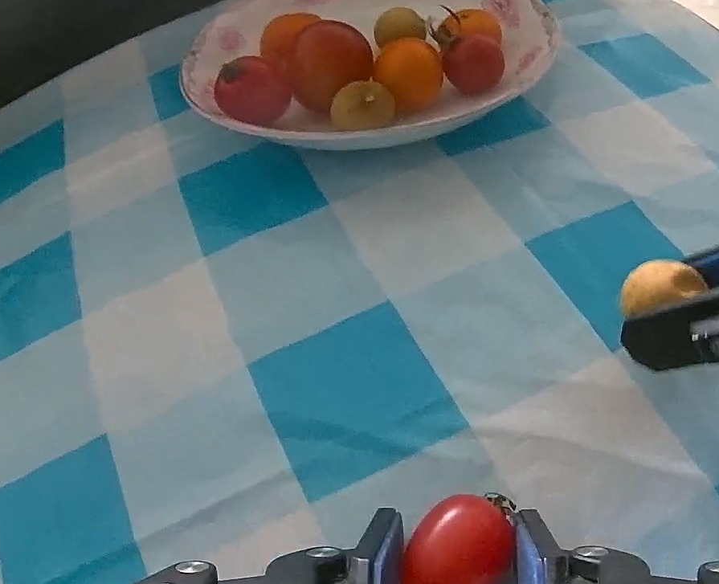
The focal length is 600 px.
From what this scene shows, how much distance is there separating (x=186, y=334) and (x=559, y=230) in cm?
14.5

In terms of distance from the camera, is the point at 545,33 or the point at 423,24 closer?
the point at 545,33

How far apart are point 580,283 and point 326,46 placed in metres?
0.147

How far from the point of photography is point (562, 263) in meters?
0.214

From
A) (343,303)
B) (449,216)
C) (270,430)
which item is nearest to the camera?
(270,430)

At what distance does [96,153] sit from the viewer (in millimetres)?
295

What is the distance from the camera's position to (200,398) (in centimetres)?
19.6

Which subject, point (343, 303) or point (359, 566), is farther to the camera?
point (343, 303)

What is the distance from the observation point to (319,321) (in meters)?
0.209

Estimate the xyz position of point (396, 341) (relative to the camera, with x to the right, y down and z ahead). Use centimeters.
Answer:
(1.2, 1.6, 20.1)

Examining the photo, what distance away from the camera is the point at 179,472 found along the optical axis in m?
0.180

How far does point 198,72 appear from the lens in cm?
27.4

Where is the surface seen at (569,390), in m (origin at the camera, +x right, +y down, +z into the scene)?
(0.067, 0.031, 0.182)

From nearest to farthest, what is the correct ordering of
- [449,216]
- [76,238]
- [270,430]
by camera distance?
[270,430], [449,216], [76,238]

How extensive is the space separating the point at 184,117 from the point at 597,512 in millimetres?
268

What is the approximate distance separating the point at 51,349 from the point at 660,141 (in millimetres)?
279

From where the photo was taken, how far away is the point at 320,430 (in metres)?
0.184

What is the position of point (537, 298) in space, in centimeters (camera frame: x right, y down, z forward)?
(6.2, 0.2, 20.5)

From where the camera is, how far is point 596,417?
6.87 inches

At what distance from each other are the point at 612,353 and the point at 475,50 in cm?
14.8

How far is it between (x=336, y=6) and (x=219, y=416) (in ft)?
0.821

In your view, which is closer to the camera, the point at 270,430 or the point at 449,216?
the point at 270,430

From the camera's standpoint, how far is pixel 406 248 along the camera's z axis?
0.225 m
